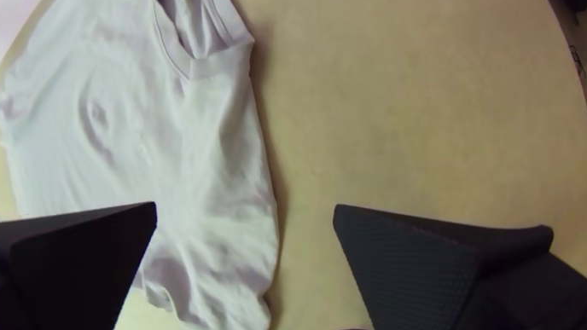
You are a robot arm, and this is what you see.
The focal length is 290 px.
| the shirt @ column 127, row 122 range from camera | 30 centimeters. |
| closest between the point at column 331, row 42 and the point at column 140, row 72 | The point at column 331, row 42. |
| the point at column 287, row 321 or the point at column 397, row 14 farther away | The point at column 287, row 321. |
